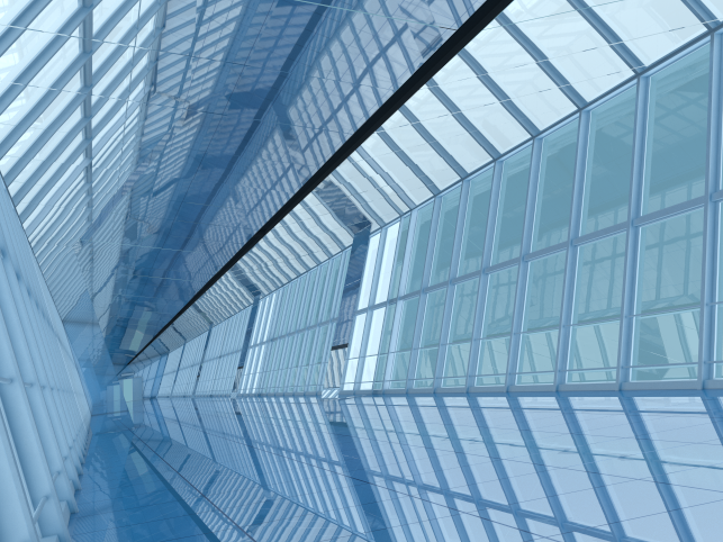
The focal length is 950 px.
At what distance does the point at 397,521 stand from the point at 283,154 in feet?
29.0

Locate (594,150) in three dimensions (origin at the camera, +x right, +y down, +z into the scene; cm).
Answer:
(1012, -512, 4099)

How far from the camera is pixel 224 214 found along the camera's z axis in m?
18.4

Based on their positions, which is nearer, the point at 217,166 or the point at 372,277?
the point at 217,166

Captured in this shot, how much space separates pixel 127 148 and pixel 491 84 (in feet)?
18.4

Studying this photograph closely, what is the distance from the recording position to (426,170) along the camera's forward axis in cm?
1807

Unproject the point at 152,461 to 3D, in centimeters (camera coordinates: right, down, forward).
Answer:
(-240, 211, 1225)

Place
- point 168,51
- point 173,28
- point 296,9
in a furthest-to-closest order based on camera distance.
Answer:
point 168,51
point 173,28
point 296,9

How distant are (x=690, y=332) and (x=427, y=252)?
1996cm

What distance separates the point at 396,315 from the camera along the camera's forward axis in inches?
999

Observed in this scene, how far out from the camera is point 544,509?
5.00m

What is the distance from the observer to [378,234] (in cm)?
2601

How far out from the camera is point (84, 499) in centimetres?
879

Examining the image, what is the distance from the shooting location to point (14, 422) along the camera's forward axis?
5.98 meters

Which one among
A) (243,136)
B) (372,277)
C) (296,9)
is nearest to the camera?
(296,9)

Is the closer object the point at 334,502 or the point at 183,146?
the point at 334,502

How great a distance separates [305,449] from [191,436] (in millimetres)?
6262

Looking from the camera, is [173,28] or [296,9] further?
[173,28]

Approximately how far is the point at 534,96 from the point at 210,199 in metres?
6.53

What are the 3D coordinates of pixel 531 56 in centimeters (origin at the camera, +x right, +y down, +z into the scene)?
(190, -236, 1041)

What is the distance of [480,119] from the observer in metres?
13.9

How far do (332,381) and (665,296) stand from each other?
18.5 metres

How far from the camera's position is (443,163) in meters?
17.8
